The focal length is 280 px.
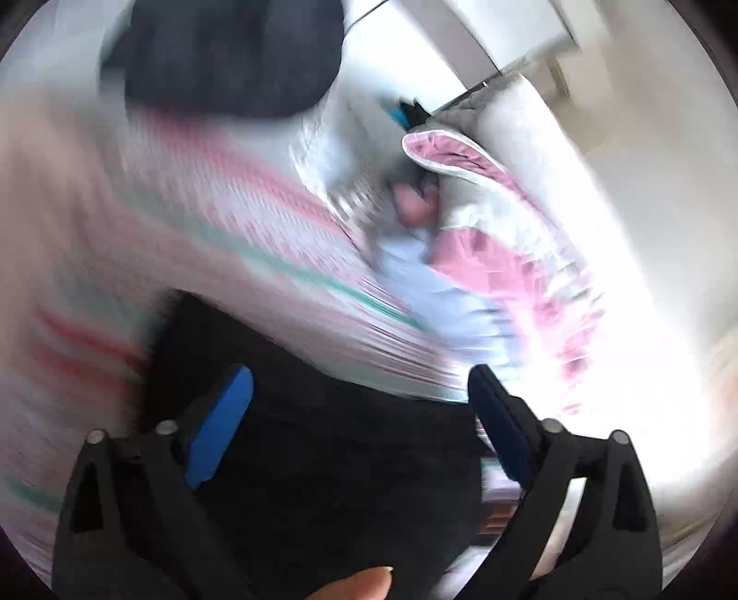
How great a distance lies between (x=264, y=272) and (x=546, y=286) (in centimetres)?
44.4

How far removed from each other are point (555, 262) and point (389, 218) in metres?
0.301

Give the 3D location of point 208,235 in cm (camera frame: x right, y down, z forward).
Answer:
(-15.6, -6.1, 26.1)

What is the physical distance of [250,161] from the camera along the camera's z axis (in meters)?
0.330

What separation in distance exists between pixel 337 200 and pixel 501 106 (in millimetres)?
293

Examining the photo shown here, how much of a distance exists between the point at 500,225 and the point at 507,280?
9.1 cm

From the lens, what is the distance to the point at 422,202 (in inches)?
15.37

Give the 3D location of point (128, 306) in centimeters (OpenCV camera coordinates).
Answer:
(-19.3, 1.0, 18.1)

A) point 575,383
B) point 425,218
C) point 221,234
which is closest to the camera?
point 221,234

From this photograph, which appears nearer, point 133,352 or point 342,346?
point 133,352

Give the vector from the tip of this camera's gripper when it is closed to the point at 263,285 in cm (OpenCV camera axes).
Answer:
(-10.4, -4.5, 16.8)

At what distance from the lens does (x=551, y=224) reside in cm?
37.5

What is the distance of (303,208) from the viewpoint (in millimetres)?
384

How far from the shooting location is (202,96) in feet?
0.772

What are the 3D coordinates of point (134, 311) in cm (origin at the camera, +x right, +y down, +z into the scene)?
(-18.9, 1.4, 18.5)

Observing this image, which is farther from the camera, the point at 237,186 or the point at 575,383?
the point at 575,383

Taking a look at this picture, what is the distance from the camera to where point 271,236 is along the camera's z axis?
328 mm

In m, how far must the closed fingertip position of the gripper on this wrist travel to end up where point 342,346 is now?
0.232

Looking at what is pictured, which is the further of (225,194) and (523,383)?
(523,383)

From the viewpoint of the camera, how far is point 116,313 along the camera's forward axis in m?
0.171

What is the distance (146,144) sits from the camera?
0.217 metres

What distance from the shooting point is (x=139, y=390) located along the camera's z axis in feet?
0.557

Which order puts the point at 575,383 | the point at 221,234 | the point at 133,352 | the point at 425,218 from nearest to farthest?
the point at 133,352 < the point at 221,234 < the point at 425,218 < the point at 575,383

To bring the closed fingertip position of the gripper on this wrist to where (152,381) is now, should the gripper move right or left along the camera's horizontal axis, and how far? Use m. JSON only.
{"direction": "left", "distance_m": 0.168}

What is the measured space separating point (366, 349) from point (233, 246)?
8.75 inches

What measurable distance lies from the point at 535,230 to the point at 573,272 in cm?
12.7

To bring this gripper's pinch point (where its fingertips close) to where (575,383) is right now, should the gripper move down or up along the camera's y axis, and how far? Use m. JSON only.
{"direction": "down", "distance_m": 0.187}
